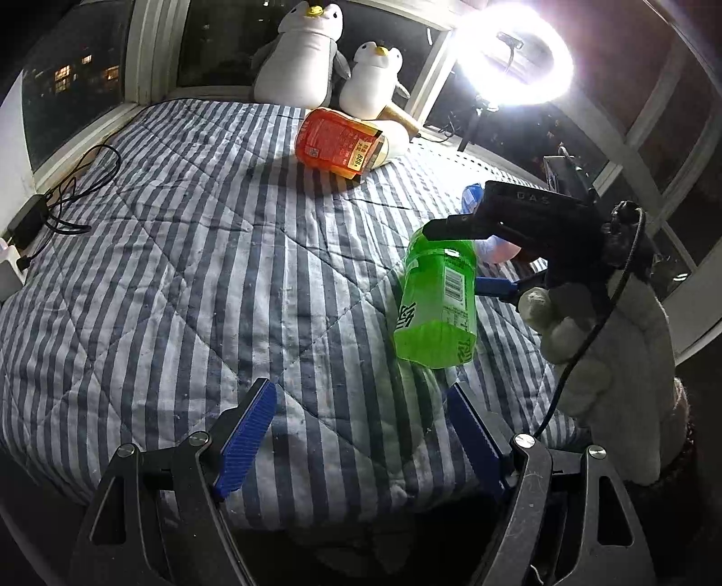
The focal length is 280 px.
[request] What depth does the camera see the spot at pixel (509,247) at? Measure in inches.
[reply] approx. 12.4 inches
[request] distance from the spot at pixel (350,230) to the spot at pixel (496,341)? Measure in inches.
[reply] approx. 7.5 inches
[request] Looking at this photo, what's the depth of the spot at pixel (334,357)? Measure in inches.
[reply] approx. 7.8 inches
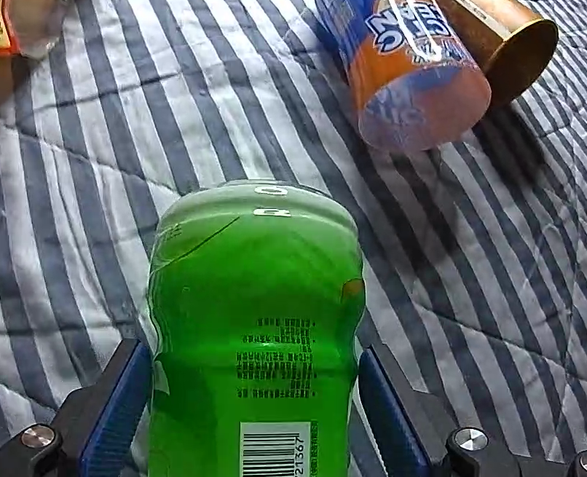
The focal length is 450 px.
[request] What depth does the camera see the spot at pixel (218,373) at? Measure in inches.
[reply] approx. 4.0 inches
[request] distance from the spot at pixel (526,109) to the spot at pixel (414,275)? Measure in inches.
[reply] approx. 6.7 inches
[request] Looking at this photo, what's the depth of the spot at pixel (255,443)? Measure in inches.
[reply] approx. 3.8 inches
